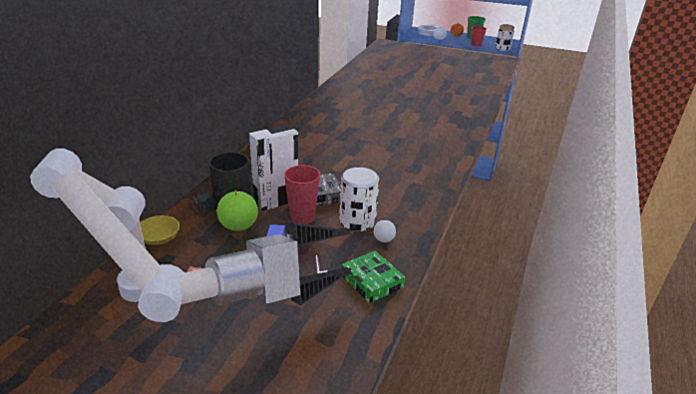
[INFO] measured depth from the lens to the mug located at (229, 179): 1085 millimeters.
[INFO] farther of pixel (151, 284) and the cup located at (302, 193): The cup located at (302, 193).
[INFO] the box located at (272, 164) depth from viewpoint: 1098 millimeters.
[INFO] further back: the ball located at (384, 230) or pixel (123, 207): The ball located at (384, 230).
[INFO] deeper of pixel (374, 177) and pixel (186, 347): Pixel (374, 177).
